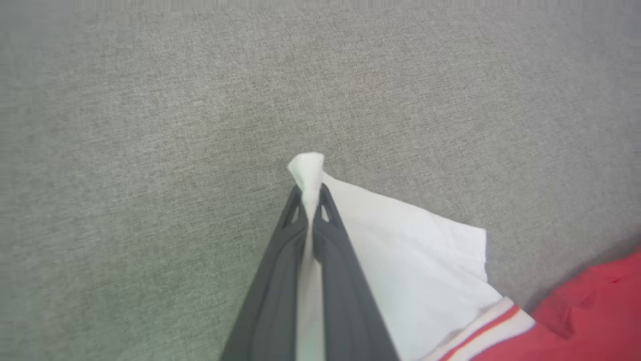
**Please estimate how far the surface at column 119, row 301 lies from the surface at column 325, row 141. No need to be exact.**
130 millimetres.

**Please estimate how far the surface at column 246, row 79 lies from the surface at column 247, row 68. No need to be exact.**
8 millimetres.

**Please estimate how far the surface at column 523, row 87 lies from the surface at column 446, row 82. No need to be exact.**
75 millimetres.

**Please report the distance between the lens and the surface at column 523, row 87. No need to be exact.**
194 millimetres.

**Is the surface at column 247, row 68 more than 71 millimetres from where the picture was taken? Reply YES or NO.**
YES.

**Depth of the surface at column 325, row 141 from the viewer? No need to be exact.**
148 millimetres.

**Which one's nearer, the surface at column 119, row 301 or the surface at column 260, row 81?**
The surface at column 119, row 301.

